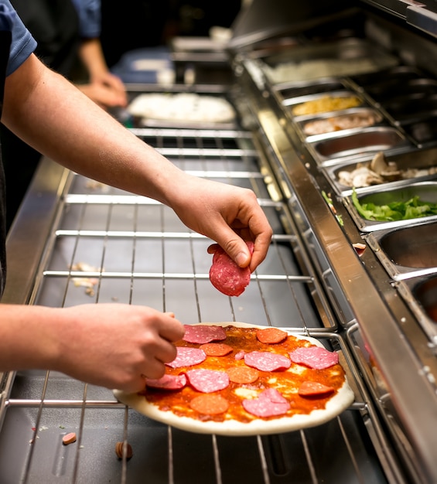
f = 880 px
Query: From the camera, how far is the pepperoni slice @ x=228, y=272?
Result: Looks like 120.9 cm.
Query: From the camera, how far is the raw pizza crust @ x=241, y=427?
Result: Looks like 104.8 cm.
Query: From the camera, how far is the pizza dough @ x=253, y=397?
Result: Looks like 109.7 cm.
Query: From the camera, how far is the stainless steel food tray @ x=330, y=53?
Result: Looks like 202.9 cm.
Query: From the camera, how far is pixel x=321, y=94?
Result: Looks like 181.4 cm.
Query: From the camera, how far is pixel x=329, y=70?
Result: Looks like 196.4 cm.
